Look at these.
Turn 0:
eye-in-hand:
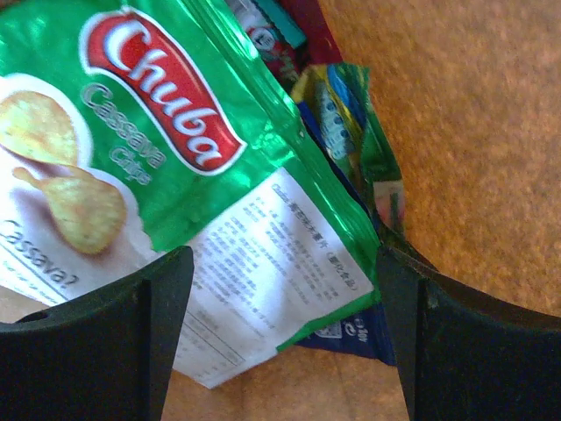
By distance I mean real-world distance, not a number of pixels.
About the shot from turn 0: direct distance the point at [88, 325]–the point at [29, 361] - 1.6 cm
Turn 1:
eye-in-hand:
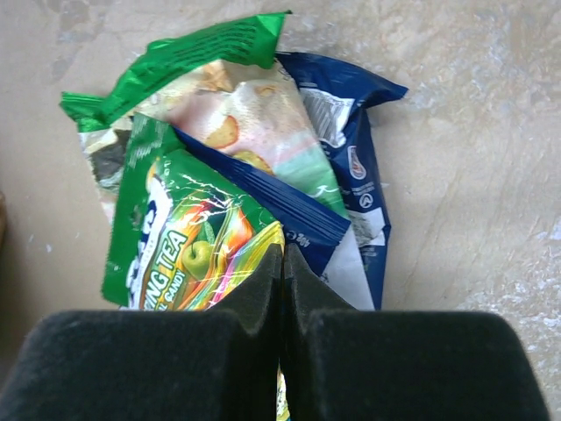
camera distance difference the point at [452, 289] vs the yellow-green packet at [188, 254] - 3.1 cm
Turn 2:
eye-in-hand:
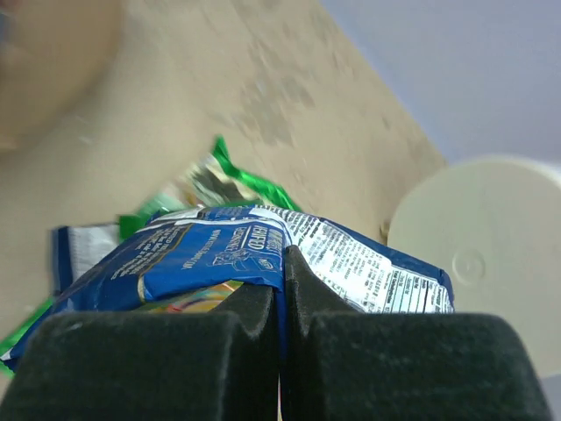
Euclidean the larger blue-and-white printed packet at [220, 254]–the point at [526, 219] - 31.5 cm
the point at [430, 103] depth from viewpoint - 61.4 cm
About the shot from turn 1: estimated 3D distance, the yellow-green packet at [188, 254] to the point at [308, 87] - 10.8 cm
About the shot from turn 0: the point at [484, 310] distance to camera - 7.8 cm
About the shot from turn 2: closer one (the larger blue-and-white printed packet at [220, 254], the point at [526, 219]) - the larger blue-and-white printed packet at [220, 254]
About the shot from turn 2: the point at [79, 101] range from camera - 34.8 cm
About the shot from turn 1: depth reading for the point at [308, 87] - 18.6 cm
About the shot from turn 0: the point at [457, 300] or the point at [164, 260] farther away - the point at [164, 260]
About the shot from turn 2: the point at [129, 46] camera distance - 39.4 cm
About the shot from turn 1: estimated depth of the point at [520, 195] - 18.3 cm
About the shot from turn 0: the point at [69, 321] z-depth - 6.9 cm
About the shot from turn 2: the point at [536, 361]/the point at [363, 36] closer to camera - the point at [536, 361]
